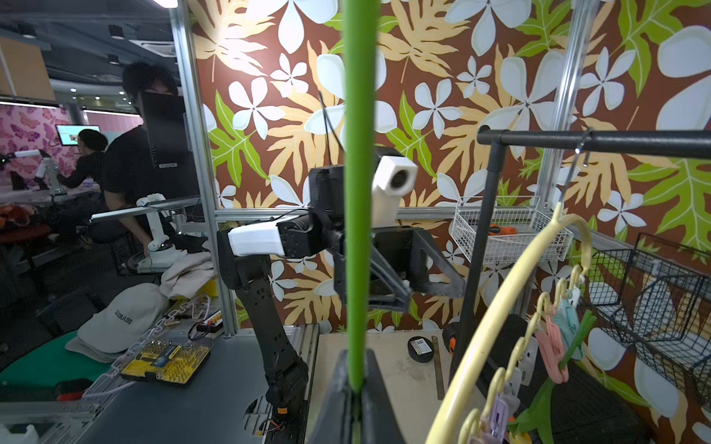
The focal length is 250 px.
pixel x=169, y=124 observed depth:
769 mm
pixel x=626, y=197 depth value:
563 mm
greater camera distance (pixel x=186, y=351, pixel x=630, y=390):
Pixel x=186, y=351
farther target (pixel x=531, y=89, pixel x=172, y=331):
Pixel x=172, y=331
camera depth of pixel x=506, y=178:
775 mm
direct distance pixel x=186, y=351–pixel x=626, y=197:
1190 mm
